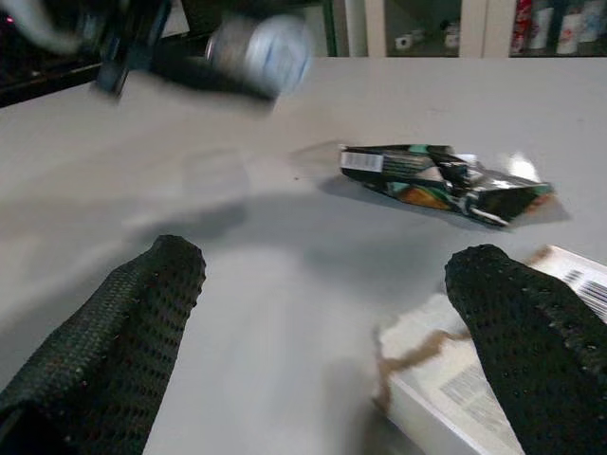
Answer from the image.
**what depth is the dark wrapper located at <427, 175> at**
23.1 cm

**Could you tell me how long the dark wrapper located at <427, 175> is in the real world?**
12.4 cm

